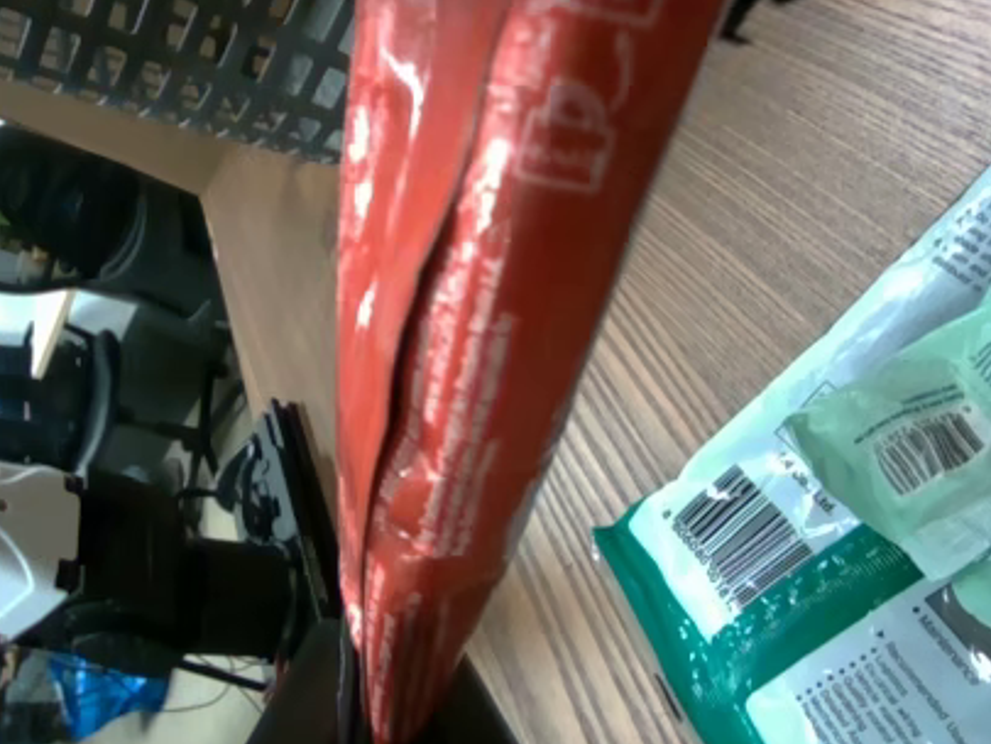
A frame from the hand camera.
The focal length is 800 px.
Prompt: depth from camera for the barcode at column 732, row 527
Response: about 247mm

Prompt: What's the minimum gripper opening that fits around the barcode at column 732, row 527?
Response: about 29mm

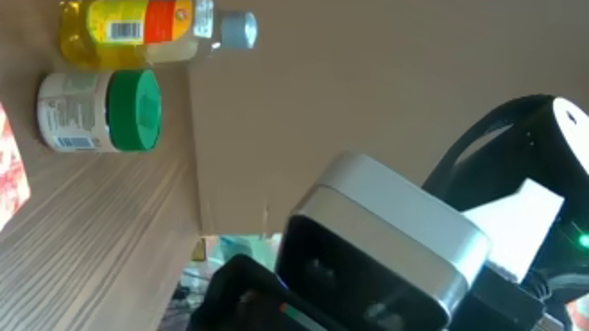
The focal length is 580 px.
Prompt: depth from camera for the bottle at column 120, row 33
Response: about 482mm

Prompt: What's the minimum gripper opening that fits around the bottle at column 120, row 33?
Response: about 51mm

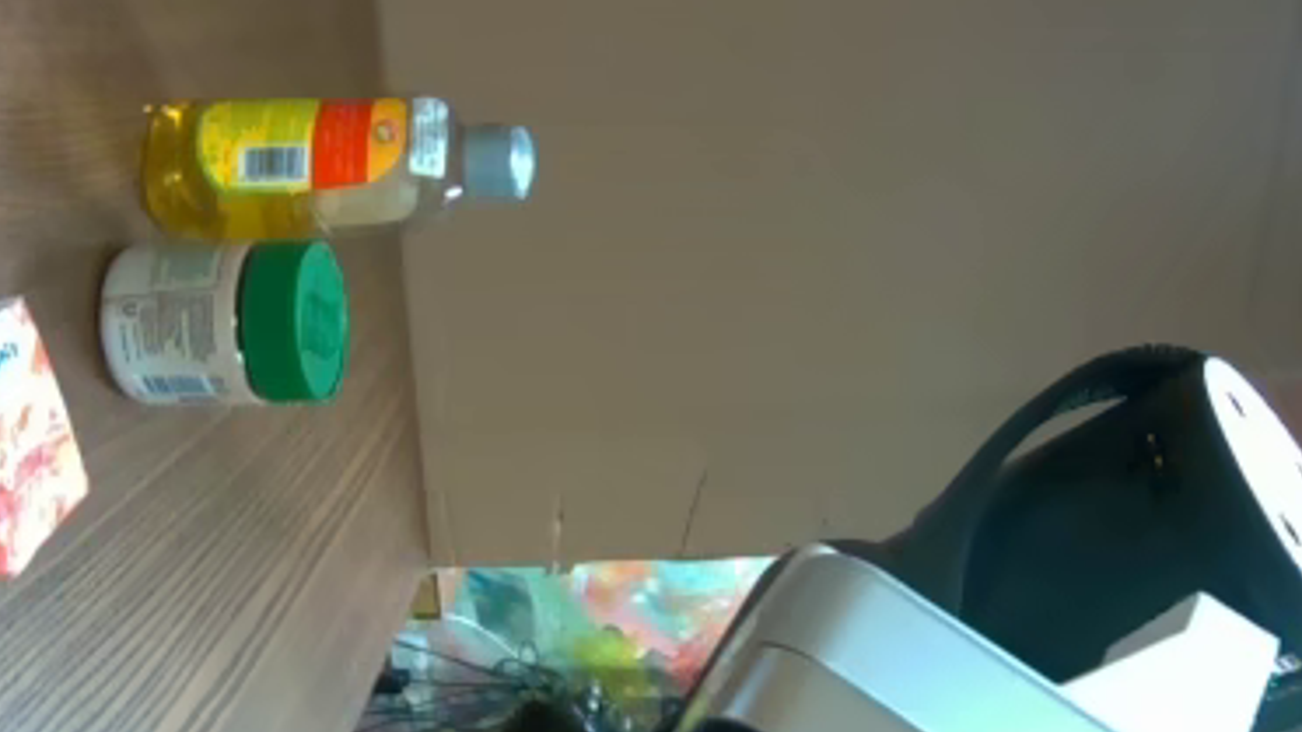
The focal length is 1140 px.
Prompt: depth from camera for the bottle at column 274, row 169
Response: about 477mm

